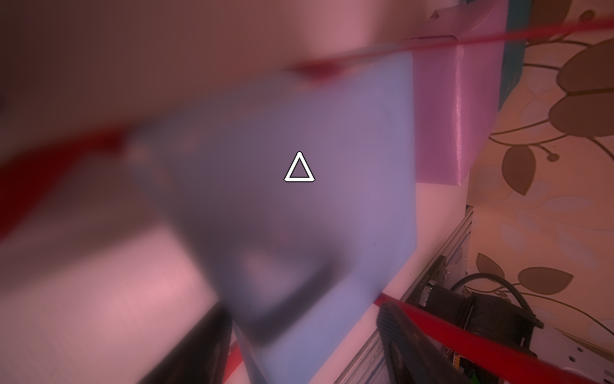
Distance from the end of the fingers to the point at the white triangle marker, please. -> 6.1 cm
